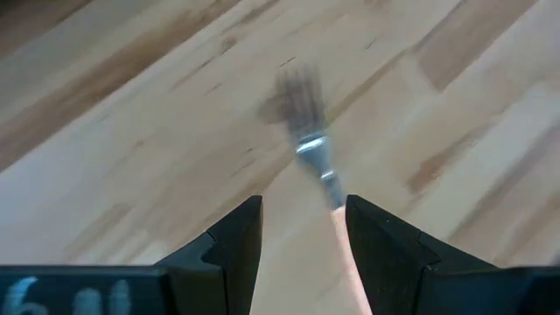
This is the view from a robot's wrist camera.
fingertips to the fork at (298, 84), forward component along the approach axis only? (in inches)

3.7

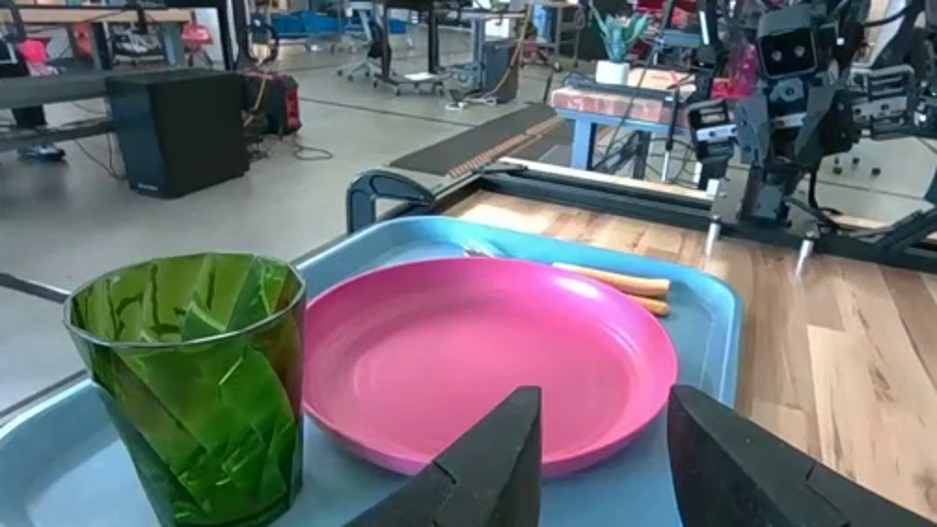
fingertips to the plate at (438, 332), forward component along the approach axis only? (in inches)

12.6

